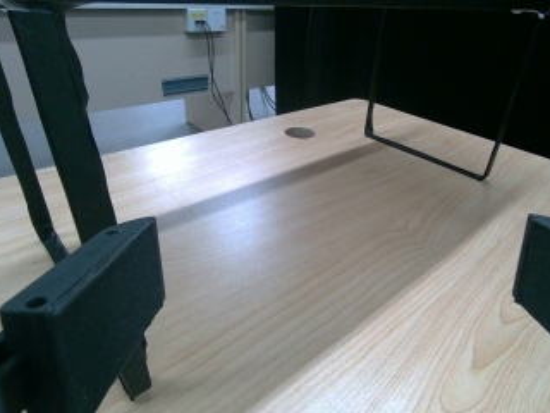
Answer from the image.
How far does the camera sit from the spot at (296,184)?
56.5 centimeters.
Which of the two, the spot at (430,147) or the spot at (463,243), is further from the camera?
The spot at (430,147).
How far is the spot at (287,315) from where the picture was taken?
33.8 centimeters.
